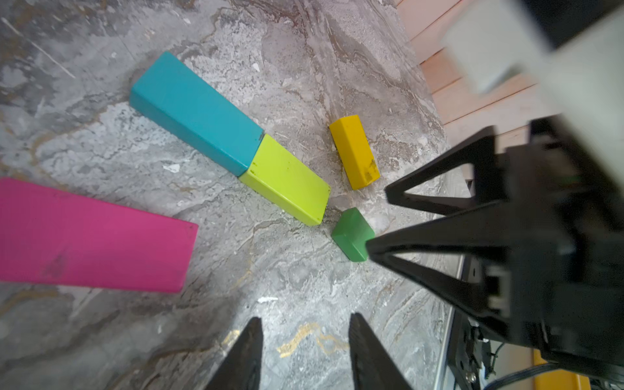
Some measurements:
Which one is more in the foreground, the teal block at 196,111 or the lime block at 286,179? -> The teal block is closer to the camera.
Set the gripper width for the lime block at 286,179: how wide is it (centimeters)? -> Around 3.1 centimeters, I'd say.
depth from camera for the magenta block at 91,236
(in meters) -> Depth: 0.078 meters.
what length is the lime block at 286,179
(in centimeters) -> Around 5.8 centimeters long.
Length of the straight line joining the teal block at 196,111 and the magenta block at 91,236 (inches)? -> Roughly 2.6 inches in a straight line.
